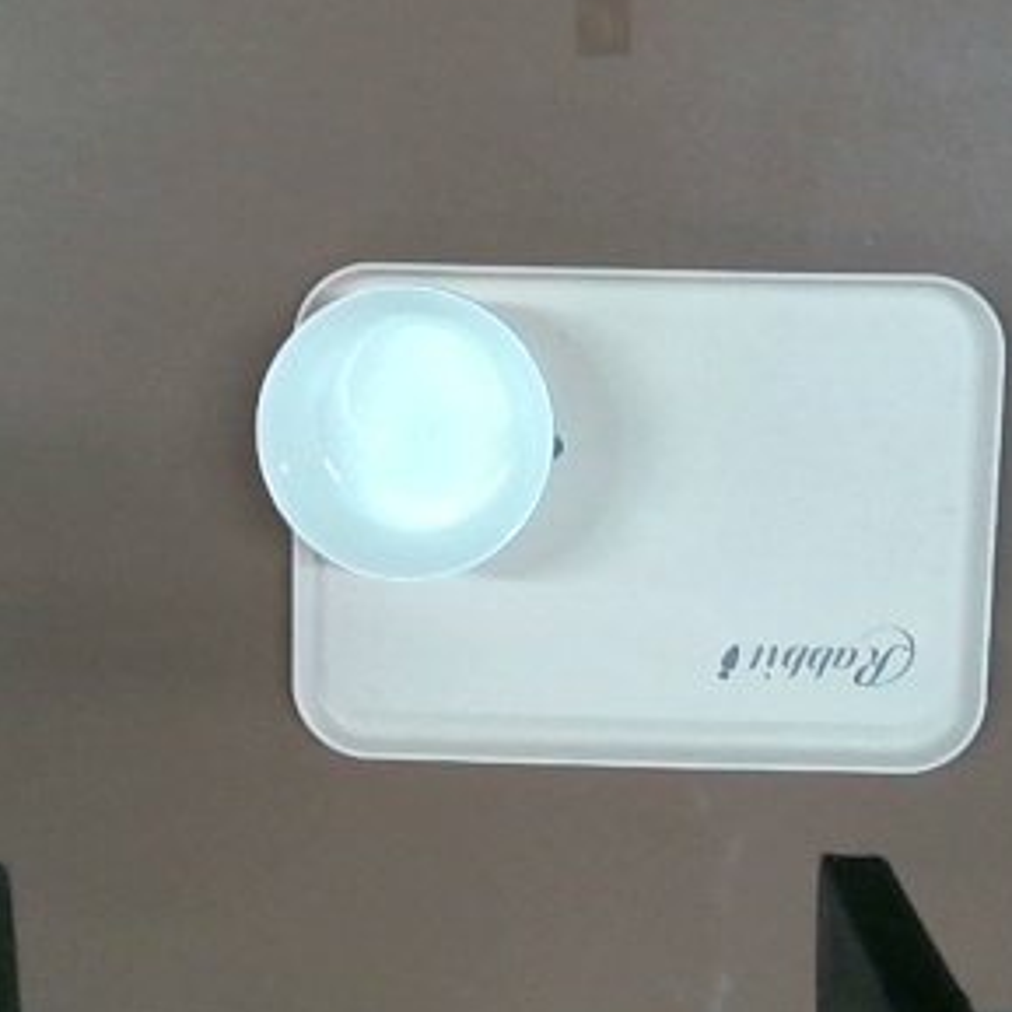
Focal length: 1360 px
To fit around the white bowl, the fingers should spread 4.8 in.
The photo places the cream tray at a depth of 23.5 in.
